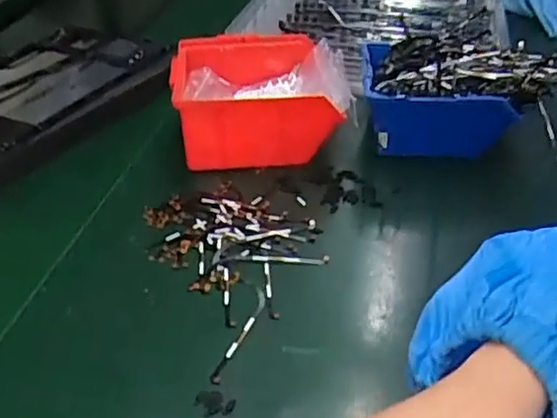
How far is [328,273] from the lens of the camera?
42.5 centimetres

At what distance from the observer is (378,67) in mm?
570

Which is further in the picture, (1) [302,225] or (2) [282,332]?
(1) [302,225]

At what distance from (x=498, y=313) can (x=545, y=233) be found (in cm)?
8.3

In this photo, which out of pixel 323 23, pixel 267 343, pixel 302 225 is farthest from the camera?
pixel 323 23

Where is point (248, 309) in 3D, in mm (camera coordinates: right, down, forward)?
(-18, 62, 398)

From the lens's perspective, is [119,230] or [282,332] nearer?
[282,332]

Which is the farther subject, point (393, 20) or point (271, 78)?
point (393, 20)

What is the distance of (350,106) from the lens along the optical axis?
0.508 meters

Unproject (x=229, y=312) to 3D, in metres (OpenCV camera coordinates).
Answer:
(-0.030, 0.064, 0.399)

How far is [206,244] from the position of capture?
17.76 inches

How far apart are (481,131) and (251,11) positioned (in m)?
0.311

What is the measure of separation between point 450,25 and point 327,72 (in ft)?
0.579

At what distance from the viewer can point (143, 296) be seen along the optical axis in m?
0.418

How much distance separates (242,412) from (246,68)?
0.338 m

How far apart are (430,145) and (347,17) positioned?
0.213 m

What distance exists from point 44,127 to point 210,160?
0.159 m

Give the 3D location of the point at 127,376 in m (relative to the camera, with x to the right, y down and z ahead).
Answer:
(-0.085, 0.094, 0.367)

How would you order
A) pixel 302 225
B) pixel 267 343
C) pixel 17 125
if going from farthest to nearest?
1. pixel 17 125
2. pixel 302 225
3. pixel 267 343

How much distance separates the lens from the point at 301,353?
37.0 cm

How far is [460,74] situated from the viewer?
511 millimetres

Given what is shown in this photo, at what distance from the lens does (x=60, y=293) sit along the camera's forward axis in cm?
42.0

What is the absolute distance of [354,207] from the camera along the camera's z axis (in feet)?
1.578
